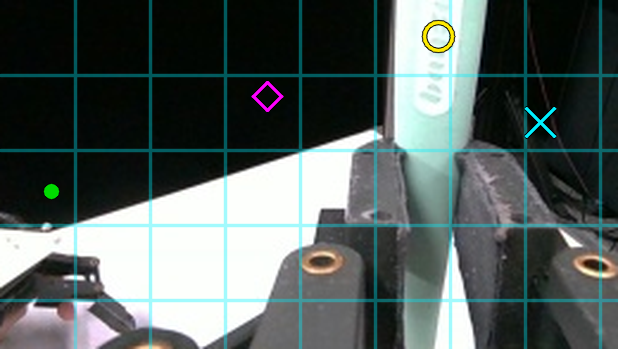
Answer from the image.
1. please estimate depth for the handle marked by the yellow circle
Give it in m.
0.08 m
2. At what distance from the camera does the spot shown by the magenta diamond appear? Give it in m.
1.34 m
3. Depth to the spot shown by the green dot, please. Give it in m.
1.23 m
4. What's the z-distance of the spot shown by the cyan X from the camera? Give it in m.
1.49 m
